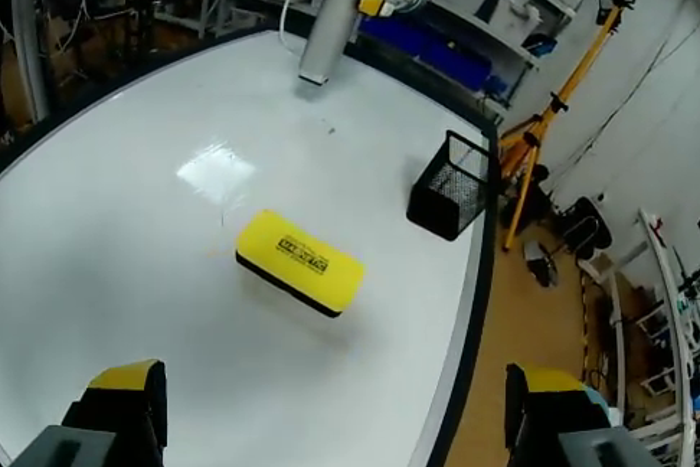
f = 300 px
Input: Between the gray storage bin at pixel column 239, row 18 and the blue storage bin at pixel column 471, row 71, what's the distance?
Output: My estimate is 185.2 centimeters.
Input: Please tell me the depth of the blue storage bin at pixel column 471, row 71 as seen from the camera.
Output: 151.1 centimeters.
